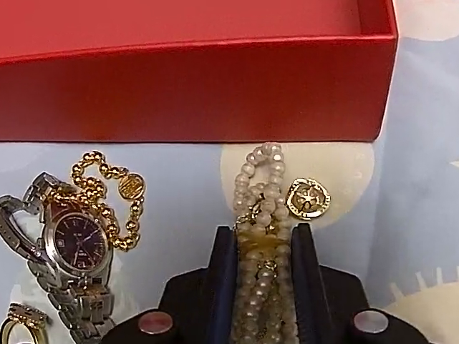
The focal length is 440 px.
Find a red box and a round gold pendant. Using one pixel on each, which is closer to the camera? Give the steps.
Red box: pixel (48, 13), depth ≈ 20.4 cm
Round gold pendant: pixel (306, 197), depth ≈ 13.7 cm
Compare the depths: 13.7 < 20.4
Answer: round gold pendant
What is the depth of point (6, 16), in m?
0.21
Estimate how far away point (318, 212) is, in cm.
13.4
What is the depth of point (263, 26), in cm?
17.8
